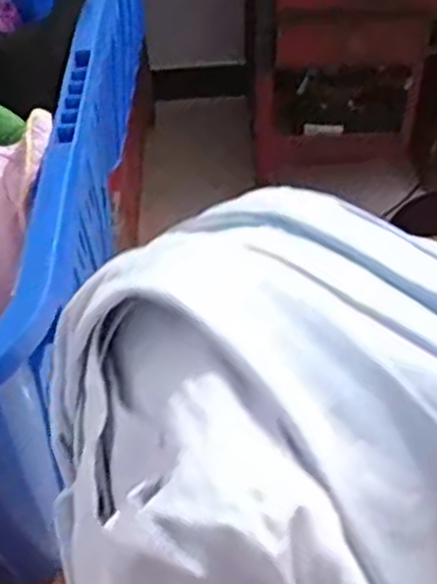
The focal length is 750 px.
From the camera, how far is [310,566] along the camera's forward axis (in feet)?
0.718

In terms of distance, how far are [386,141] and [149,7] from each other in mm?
737

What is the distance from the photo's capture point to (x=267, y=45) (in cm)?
165.1

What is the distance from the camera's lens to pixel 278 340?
26.5cm

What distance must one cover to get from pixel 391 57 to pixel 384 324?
146.9cm

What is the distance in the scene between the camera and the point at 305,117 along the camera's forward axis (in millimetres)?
1772

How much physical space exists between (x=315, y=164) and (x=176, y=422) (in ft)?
5.536

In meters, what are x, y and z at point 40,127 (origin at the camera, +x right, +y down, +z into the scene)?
(-0.130, -0.121, 0.541)

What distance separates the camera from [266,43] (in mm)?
1657

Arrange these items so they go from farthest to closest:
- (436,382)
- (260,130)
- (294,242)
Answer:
(260,130)
(294,242)
(436,382)

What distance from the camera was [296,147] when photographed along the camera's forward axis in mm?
1837

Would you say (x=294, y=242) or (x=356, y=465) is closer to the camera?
(x=356, y=465)

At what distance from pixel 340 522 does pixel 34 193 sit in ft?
1.185

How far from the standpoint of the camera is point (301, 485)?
0.234 metres

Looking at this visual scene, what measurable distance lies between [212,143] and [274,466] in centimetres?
215.9

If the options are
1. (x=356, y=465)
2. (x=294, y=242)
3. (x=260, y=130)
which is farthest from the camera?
(x=260, y=130)

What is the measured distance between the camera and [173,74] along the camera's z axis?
215.1cm

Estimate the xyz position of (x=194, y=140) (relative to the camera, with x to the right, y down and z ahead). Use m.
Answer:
(-0.076, -0.485, 2.339)

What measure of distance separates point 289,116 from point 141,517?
1.648 m

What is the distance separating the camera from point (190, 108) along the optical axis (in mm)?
2247

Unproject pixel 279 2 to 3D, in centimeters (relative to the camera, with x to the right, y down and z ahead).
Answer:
(13.4, -63.4, 158.3)

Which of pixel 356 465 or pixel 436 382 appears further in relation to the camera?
pixel 436 382

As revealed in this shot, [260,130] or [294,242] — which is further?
[260,130]
